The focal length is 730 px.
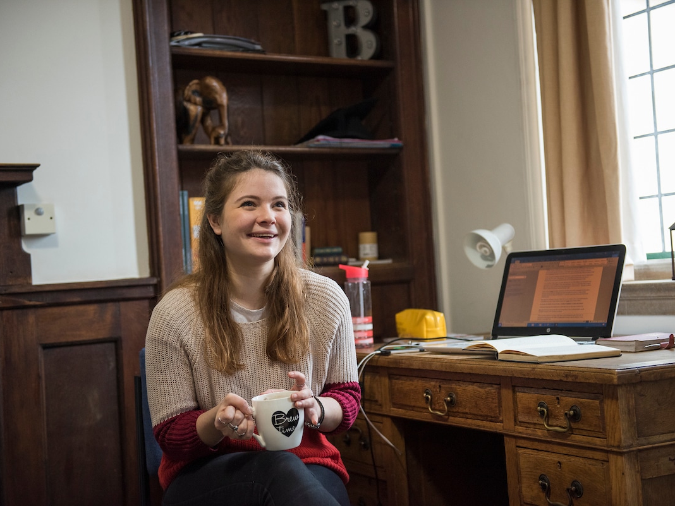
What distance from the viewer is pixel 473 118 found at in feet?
9.01

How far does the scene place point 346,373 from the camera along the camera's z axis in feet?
5.63

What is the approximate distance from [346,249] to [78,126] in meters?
1.17

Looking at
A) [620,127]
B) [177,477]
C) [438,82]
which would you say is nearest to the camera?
[177,477]

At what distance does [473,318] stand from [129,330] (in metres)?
1.26

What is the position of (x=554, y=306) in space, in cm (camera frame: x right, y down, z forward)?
(61, 15, 203)

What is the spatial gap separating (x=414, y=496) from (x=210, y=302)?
883mm

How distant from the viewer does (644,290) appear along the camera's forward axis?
2.08m

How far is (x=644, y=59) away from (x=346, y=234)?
4.39 ft

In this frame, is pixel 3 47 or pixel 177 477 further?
pixel 3 47

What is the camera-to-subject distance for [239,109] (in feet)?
9.56

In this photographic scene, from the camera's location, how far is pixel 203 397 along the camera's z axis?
1607 mm

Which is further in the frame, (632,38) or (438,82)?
(438,82)

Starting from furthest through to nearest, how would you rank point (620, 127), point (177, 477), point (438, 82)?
point (438, 82) > point (620, 127) > point (177, 477)

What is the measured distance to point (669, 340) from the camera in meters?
1.69

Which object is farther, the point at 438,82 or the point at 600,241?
the point at 438,82

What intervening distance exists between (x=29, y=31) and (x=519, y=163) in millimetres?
1724

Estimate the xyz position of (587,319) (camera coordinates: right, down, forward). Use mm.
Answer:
(668, 179, 1935)

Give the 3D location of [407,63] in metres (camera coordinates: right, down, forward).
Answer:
(0.28, -0.77, 2.95)

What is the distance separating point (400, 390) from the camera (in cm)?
204

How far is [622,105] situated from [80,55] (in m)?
1.80

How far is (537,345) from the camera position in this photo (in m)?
1.71

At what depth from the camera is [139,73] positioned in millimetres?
2580
